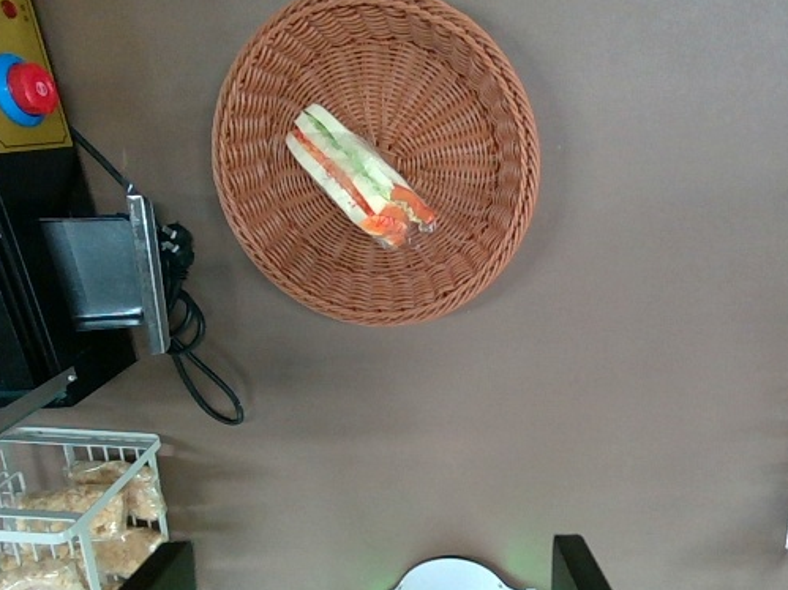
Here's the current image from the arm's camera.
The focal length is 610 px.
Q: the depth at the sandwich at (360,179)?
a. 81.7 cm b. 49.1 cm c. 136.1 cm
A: b
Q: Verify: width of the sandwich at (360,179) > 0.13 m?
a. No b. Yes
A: a
